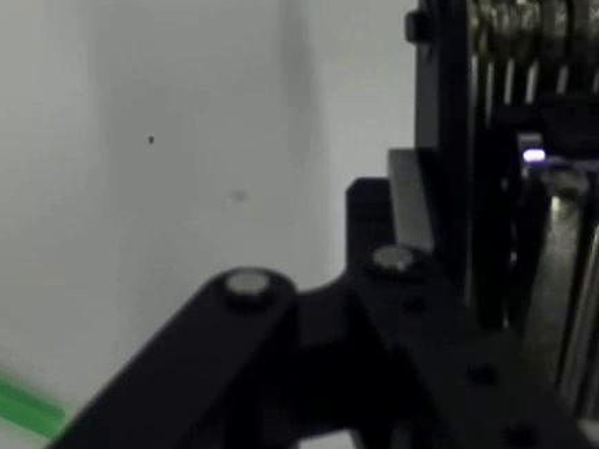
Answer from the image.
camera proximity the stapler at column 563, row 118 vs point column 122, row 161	stapler at column 563, row 118
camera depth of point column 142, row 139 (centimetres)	25
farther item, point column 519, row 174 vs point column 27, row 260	point column 27, row 260
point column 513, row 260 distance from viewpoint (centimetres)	16
